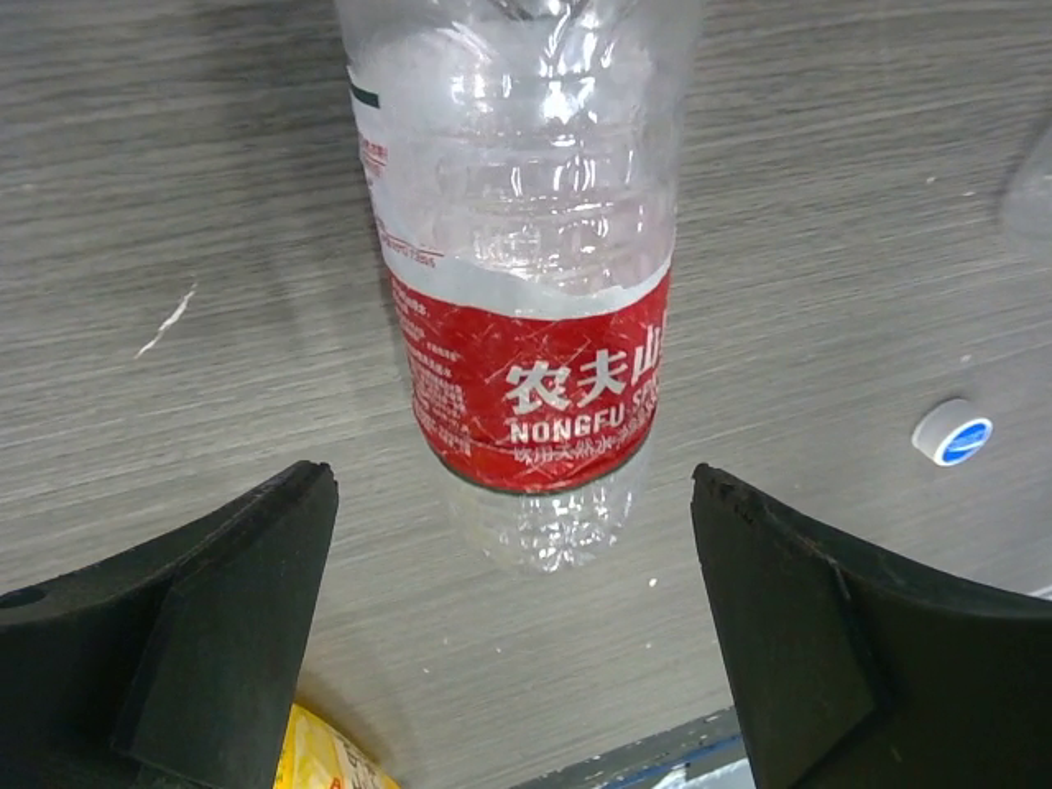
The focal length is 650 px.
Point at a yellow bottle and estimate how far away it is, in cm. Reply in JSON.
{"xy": [319, 756], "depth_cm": 24.1}
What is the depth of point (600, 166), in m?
0.114
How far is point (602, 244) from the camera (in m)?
0.118
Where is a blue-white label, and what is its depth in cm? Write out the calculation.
Pixel: (973, 436)
Endpoints: (942, 463), (989, 424)
Span in pixels = sqrt((989 - 942)**2 + (463 - 424)**2) = 61 px
Actual span ~ 2.7 cm
Depth = focal length * actual span / span in pixels = 650 * 2.7 / 61 = 28.8 cm
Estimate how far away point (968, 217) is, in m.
0.229
